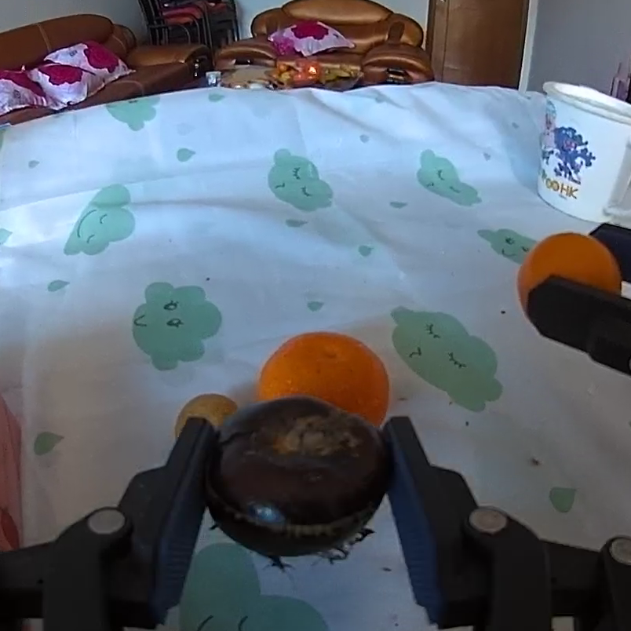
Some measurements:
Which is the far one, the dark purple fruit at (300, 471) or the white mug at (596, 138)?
The white mug
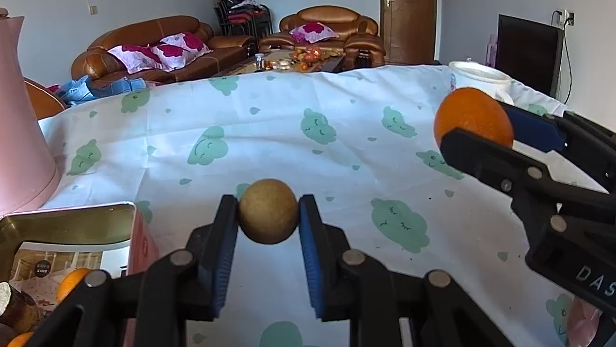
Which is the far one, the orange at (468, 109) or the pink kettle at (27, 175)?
The pink kettle
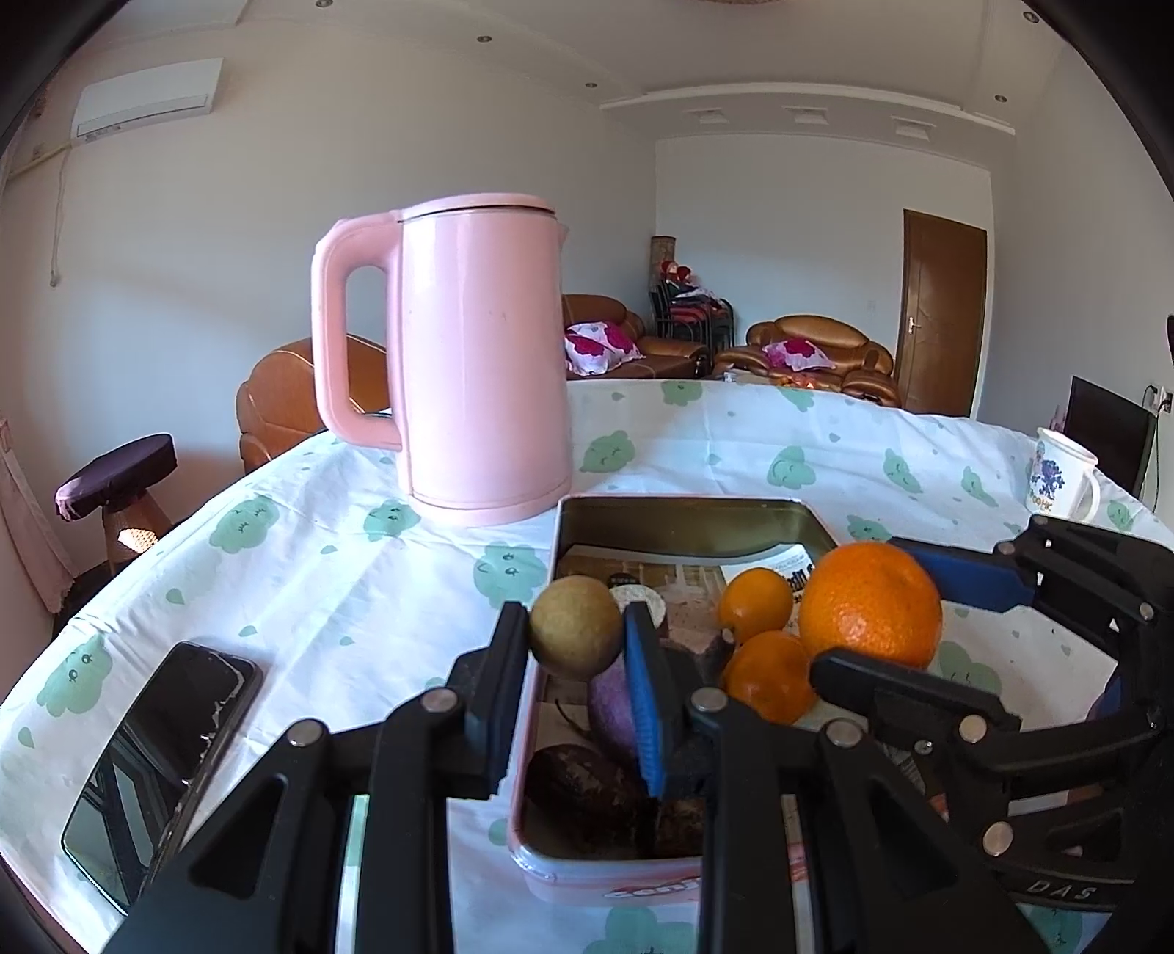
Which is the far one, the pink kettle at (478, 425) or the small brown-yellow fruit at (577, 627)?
The pink kettle
